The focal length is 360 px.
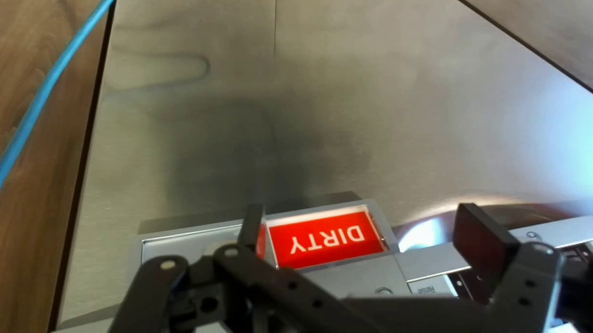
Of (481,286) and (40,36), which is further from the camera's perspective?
(40,36)

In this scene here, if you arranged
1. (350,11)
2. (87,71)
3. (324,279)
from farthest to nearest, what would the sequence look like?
1. (350,11)
2. (87,71)
3. (324,279)

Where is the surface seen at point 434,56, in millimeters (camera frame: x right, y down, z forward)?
(176, -140, 456)

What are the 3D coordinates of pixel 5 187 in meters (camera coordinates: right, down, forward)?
(-0.225, 0.016, 0.273)

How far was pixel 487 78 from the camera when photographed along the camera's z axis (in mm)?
427

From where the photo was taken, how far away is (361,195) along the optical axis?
288 mm

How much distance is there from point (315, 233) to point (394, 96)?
20.7 cm

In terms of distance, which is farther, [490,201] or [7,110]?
[7,110]

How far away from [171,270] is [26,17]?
1.782 ft

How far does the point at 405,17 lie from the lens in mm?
539

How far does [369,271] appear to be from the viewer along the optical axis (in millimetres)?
226

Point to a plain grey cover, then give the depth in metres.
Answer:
(184, 241), 0.237 metres

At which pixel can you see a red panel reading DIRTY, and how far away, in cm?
(328, 239), 24.9 cm

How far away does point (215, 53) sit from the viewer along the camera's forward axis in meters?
0.422

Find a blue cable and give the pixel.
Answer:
(41, 93)

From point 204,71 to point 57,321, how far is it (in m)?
0.274

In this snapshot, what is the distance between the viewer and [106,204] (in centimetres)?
26.2

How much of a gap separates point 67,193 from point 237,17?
330 mm

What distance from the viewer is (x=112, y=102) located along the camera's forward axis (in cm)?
34.6

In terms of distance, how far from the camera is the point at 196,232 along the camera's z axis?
0.794 feet
